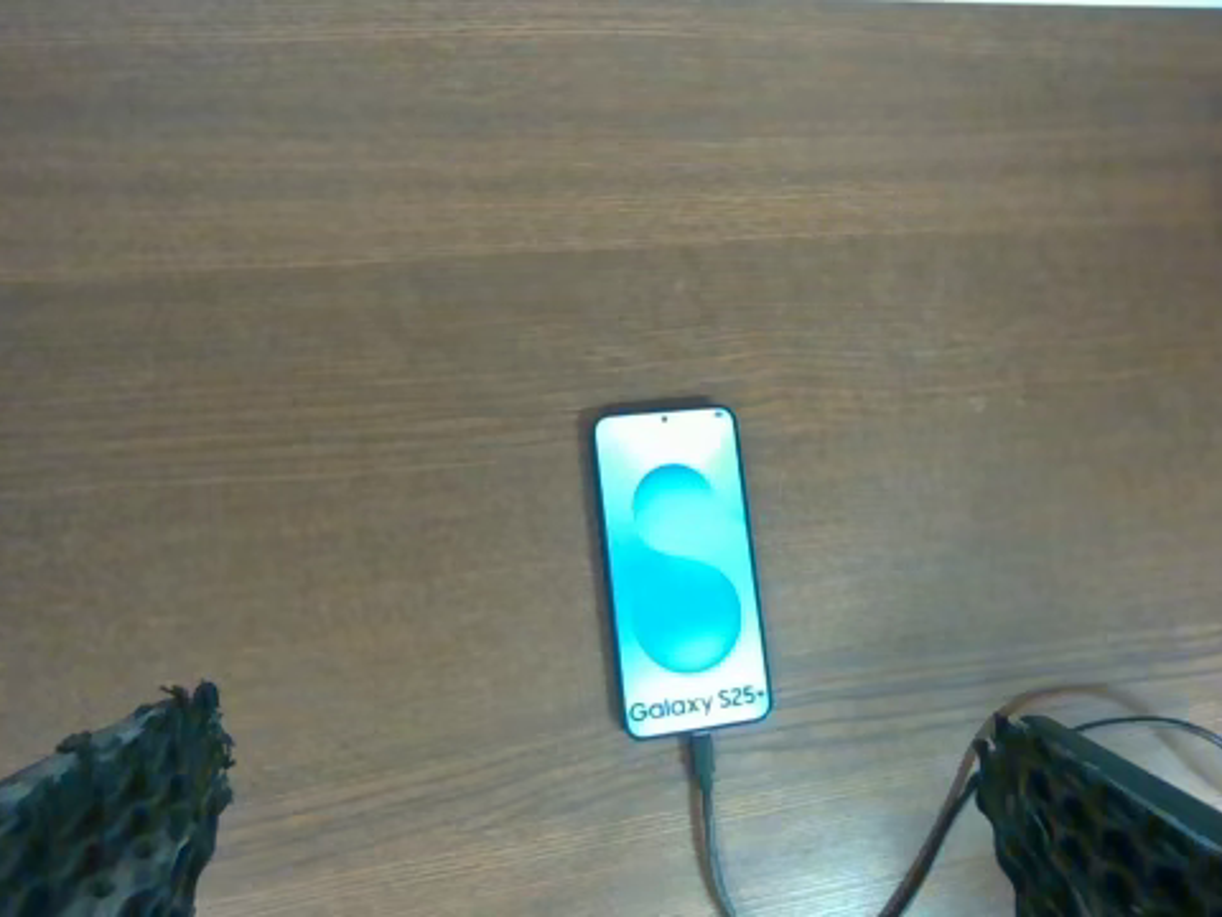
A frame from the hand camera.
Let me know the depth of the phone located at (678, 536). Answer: 41.0 cm.
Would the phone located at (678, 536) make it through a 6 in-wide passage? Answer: Yes.
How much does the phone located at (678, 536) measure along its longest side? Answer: 15.7 cm.
